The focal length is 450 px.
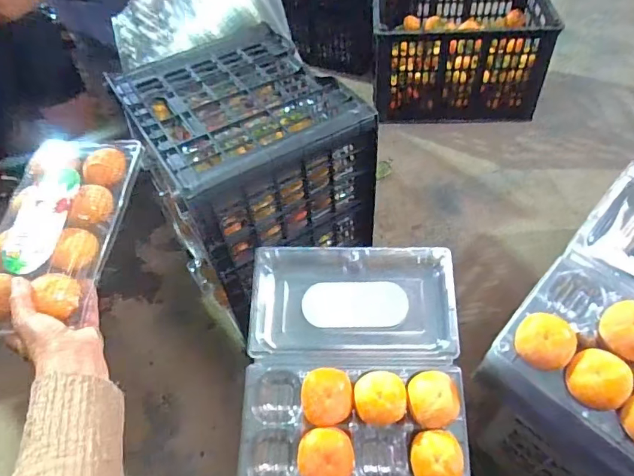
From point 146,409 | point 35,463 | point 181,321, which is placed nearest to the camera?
point 35,463

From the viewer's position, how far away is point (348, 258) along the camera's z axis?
2.001 ft

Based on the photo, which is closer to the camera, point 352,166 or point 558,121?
point 352,166

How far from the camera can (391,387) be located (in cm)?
51.2

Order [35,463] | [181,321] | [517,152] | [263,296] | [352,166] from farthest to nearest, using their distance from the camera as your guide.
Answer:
[517,152] → [181,321] → [352,166] → [263,296] → [35,463]

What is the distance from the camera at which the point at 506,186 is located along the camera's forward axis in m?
1.181

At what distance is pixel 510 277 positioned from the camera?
106.4 cm

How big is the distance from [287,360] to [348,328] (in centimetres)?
9.2

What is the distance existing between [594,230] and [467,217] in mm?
625

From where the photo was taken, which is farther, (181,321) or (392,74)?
(392,74)

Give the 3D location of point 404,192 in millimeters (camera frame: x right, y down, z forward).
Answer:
(246, -127, 1236)

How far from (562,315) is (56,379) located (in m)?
0.517

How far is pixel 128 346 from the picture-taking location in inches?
38.72

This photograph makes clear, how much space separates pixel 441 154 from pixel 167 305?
0.852 m

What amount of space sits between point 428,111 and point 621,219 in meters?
0.897

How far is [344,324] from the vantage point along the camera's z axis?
0.601 m

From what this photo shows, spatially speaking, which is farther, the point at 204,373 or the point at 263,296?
the point at 204,373

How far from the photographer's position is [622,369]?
1.426 feet

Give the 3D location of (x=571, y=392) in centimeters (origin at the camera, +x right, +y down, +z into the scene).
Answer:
(26.4, 16.0, 45.0)

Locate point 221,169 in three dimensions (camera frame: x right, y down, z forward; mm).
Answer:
(-123, -89, 592)

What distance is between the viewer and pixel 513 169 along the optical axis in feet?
3.984

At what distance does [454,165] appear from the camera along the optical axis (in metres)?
1.271

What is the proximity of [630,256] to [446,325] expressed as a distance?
234 millimetres
